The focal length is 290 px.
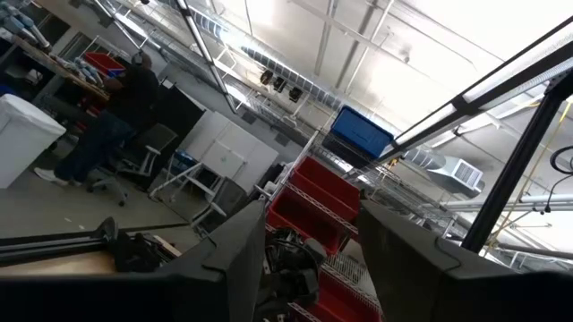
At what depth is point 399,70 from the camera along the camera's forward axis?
9.566 ft

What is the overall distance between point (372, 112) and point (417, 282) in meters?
3.880

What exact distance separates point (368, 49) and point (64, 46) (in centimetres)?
443.2

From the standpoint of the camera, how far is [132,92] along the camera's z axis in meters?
2.874

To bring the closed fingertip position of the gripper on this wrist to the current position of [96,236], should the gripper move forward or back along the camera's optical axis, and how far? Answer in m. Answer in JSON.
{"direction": "forward", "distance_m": 0.525}

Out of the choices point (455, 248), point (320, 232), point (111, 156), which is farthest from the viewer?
point (111, 156)

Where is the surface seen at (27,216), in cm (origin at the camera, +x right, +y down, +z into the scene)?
(-183.0, 36.8, 201.5)

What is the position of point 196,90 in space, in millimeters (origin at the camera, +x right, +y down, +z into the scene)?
(-1603, -1272, 5057)

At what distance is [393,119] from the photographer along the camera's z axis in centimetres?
364.5

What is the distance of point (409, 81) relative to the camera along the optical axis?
2.971 m

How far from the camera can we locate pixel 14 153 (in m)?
2.071

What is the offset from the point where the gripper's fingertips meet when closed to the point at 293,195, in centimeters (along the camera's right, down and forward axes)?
(2.5, 21.4, 201.7)

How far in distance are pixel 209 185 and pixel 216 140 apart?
2.409 ft

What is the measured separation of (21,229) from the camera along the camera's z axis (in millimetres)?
1847

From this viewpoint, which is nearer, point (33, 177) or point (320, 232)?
point (320, 232)

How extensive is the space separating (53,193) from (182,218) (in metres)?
1.730

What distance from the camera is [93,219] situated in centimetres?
259.6

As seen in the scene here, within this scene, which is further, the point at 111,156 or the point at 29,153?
the point at 111,156

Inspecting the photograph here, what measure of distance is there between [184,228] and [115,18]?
3677 millimetres

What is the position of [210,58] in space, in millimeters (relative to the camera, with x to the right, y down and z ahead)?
(-1153, -1564, 4306)

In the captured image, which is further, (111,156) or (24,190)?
(111,156)

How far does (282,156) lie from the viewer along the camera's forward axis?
4770 mm

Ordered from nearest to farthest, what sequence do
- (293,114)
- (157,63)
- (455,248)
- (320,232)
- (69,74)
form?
(455,248) → (320,232) → (69,74) → (293,114) → (157,63)

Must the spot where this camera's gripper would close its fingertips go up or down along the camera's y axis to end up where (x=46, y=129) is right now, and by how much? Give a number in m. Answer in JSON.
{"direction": "up", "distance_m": 0.272}

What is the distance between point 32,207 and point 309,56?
3100 mm

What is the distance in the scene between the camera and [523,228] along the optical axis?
11.210 ft

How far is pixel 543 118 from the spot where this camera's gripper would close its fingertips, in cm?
93.3
